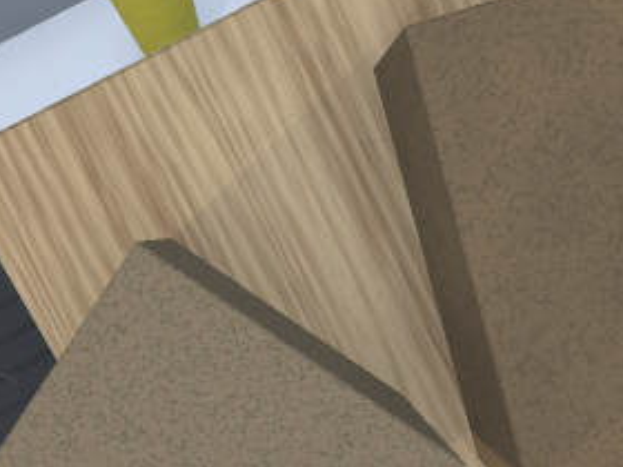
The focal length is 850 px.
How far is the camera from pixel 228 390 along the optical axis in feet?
0.693

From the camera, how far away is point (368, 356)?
12.14 inches

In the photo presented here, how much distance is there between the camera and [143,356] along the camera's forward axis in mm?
210

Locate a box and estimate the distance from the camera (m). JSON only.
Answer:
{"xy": [228, 454], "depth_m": 0.211}

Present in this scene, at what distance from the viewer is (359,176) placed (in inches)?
12.12

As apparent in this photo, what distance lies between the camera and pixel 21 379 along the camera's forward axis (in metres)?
0.299

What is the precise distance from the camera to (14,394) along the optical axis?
11.76 inches
